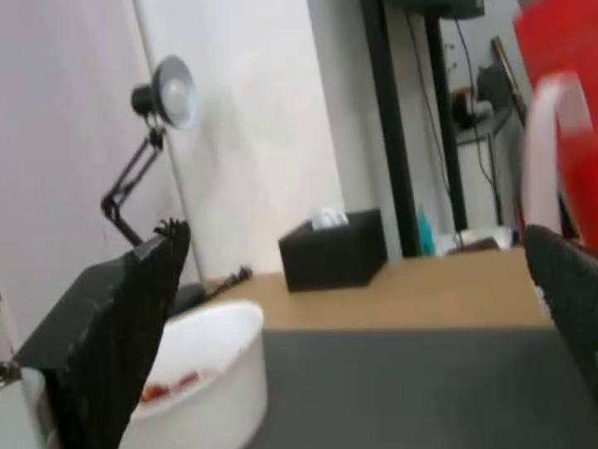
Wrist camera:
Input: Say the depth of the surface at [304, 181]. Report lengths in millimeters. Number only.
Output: 992
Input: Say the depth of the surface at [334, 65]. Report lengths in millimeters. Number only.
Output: 949
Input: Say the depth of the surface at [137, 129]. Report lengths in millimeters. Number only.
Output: 1302
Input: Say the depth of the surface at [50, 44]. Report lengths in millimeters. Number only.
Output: 1234
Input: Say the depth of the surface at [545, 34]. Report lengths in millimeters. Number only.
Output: 218
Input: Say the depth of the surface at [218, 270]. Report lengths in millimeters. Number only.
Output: 1239
